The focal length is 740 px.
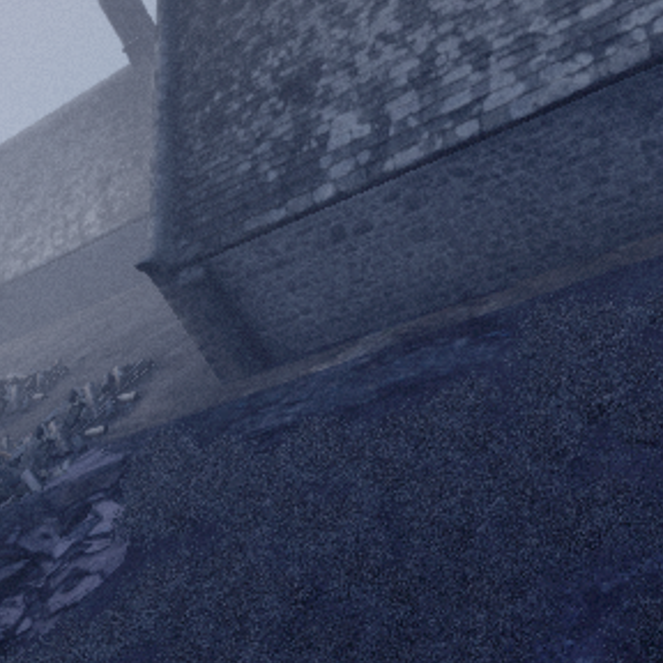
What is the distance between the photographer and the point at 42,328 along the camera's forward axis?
136ft

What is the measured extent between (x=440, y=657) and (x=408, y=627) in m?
0.49

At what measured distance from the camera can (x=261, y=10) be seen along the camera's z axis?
55.8 ft

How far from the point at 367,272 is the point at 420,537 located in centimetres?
798

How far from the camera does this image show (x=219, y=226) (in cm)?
1590

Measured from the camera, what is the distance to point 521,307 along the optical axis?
1284 centimetres

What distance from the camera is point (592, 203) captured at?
12824 millimetres

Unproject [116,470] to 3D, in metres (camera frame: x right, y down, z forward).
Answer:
(-4.19, 2.81, 14.99)

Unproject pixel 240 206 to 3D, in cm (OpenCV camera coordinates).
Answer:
(-179, -253, 1572)

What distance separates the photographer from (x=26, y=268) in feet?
132

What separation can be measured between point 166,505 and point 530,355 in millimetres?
6033

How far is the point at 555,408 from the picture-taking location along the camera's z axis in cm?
885

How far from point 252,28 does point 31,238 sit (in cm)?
2747

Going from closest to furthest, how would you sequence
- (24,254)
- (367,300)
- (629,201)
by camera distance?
(629,201)
(367,300)
(24,254)

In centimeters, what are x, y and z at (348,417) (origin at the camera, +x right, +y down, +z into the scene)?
(34, 149, 1238)

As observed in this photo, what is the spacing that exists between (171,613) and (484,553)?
4360 millimetres

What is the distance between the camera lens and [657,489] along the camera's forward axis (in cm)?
685

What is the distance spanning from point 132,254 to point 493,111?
1090 inches

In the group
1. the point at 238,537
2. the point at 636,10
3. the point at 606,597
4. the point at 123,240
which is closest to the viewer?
the point at 606,597

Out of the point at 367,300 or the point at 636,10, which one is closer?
the point at 636,10

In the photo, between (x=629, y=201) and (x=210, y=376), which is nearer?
(x=629, y=201)

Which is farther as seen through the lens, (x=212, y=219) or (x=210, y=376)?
(x=210, y=376)

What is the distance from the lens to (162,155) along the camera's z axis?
17.3 metres
